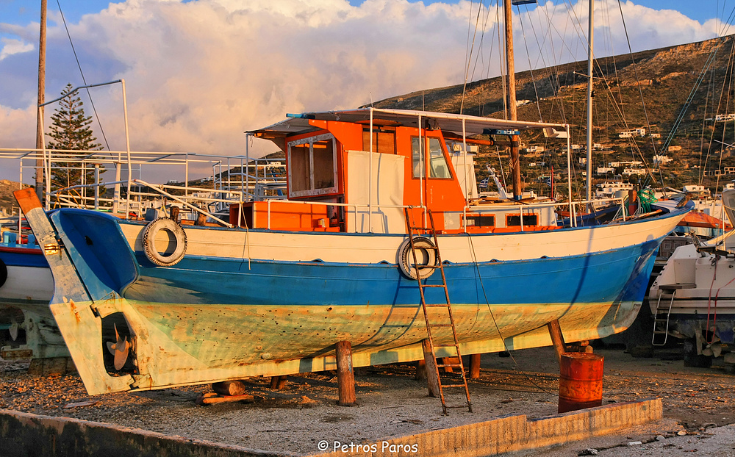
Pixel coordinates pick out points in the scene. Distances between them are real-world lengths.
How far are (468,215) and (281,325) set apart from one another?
13.1ft

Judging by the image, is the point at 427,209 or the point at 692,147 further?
the point at 692,147

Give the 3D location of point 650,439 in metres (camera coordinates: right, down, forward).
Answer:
(3.23, 2.41, 7.23)

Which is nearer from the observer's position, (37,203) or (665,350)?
(37,203)

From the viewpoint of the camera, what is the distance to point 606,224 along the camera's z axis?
38.3 ft

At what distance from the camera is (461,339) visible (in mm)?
10961

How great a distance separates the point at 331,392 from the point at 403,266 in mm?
2843

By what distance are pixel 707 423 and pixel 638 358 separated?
6.65 meters

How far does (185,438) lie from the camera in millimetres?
6254

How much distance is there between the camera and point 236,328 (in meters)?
9.01

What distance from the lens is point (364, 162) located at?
34.1 ft

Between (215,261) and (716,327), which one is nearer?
(215,261)

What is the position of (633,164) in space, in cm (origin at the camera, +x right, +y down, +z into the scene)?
(2772, -663, 6600)

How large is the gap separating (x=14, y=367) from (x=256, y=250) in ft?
27.9

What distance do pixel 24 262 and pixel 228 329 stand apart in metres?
5.67

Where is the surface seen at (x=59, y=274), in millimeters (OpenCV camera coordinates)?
(-4063, 605, 8336)

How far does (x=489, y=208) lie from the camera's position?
11500 mm

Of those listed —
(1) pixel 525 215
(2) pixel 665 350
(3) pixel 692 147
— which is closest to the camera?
(1) pixel 525 215

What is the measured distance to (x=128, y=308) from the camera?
8.66 metres

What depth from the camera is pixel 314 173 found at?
35.5ft

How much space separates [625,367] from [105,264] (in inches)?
407

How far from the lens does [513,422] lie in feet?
22.3

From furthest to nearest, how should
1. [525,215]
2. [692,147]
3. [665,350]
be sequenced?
[692,147]
[665,350]
[525,215]
